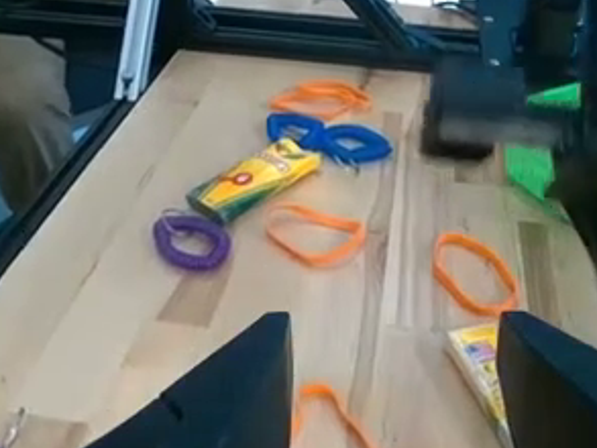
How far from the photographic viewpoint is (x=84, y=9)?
69.5 cm

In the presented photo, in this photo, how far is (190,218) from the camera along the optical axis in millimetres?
439

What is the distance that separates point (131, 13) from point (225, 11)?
0.395 feet

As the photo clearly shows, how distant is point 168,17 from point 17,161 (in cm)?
66.2

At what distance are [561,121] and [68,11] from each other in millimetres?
593

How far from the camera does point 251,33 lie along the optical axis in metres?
0.661

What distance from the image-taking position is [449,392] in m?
0.338

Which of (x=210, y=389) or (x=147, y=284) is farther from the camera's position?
(x=147, y=284)

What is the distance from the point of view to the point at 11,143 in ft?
3.806

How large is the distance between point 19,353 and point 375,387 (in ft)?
0.623

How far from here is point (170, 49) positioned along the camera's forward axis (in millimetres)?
653

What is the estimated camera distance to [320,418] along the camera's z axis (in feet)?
1.072

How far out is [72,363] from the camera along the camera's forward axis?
0.355 m

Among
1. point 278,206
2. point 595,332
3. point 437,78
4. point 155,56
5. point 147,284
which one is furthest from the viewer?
point 155,56

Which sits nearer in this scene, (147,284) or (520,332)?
(520,332)

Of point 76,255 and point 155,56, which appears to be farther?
point 155,56

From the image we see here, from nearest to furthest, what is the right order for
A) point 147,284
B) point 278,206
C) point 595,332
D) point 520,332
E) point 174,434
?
point 174,434 → point 520,332 → point 595,332 → point 147,284 → point 278,206

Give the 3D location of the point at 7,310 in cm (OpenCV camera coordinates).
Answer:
(-16.4, 4.9, 38.4)

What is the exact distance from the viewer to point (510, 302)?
386 mm

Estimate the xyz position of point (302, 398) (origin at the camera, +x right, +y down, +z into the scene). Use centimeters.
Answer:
(0.3, 8.8, 33.5)

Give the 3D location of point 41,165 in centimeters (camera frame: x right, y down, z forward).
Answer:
(-44.6, -10.2, 118.4)

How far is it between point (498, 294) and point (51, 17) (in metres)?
0.537

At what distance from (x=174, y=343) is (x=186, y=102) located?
274 millimetres
